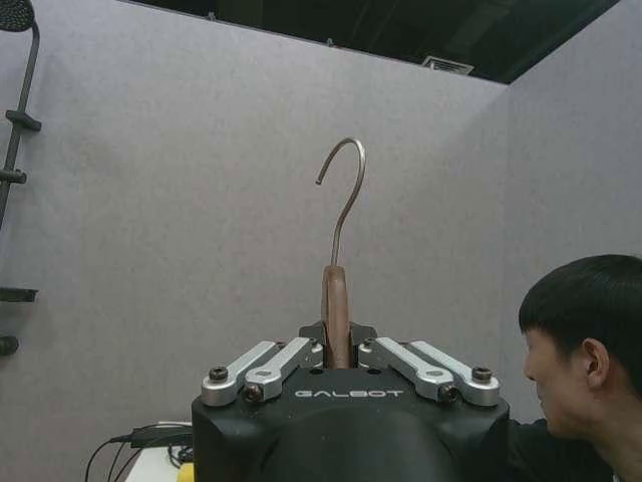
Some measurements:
**Question:** camera distance: the spot at [73, 221] less than the spot at [376, 86]? Write 1 for yes and 0 for no.
**Answer:** 1

**Question:** camera distance: the spot at [28, 296] less than the spot at [565, 66]? Write 1 for yes and 0 for no.
**Answer:** 1

**Question:** camera distance: the spot at [55, 283] less than the spot at [415, 321]? Write 1 for yes and 0 for no.
**Answer:** 1

